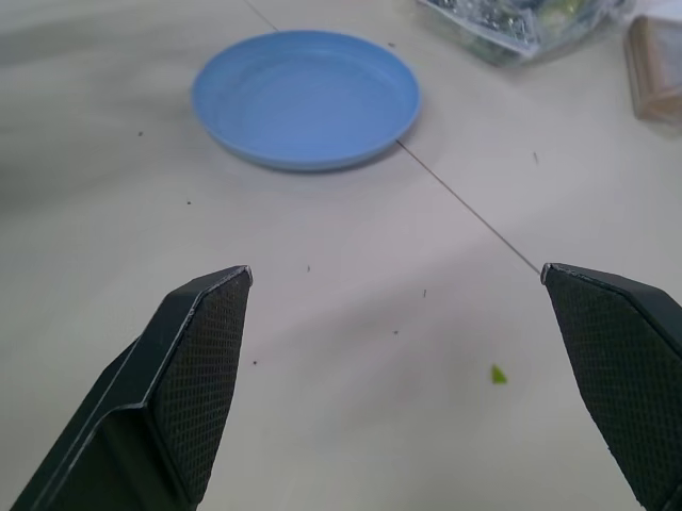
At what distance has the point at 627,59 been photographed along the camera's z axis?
44.7 cm

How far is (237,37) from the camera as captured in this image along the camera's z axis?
461mm

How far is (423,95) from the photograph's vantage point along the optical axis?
15.70 inches

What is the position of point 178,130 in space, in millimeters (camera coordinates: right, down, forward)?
(-137, -109, 366)

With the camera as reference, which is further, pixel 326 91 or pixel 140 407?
pixel 326 91

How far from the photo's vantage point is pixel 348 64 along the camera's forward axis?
0.413 meters

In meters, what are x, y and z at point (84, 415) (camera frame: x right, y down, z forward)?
(-0.034, 0.022, 0.057)

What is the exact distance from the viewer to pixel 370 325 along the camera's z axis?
258 mm

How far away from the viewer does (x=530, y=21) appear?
400 mm

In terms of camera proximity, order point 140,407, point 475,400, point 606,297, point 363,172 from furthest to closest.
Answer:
point 363,172
point 475,400
point 606,297
point 140,407

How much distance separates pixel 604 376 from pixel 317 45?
0.409 m

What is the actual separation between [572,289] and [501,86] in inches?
15.13

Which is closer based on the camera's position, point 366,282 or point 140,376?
point 140,376

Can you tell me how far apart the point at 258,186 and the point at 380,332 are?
5.88 inches

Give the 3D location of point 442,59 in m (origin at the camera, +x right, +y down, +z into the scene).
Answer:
(0.113, -0.206, 0.439)

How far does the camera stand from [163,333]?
0.069 m

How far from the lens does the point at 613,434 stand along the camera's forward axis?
7.7 cm

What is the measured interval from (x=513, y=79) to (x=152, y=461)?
464 mm

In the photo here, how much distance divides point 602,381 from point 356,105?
1.106ft

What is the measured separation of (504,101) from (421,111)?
86mm

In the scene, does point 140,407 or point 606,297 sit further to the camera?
point 606,297

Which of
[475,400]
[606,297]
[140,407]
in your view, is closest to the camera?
[140,407]

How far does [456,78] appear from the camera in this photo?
0.419 m
